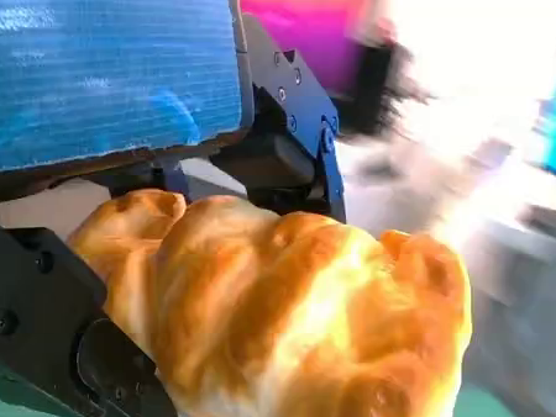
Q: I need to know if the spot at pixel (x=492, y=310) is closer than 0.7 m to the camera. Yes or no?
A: no
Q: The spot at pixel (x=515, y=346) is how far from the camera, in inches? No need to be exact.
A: 40 in
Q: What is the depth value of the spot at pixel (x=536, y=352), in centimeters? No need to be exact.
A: 99 cm
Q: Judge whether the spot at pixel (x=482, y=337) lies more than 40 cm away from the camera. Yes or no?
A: yes
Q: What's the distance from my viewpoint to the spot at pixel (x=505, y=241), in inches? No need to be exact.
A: 41 in
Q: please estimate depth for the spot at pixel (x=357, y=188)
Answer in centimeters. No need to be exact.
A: 161 cm
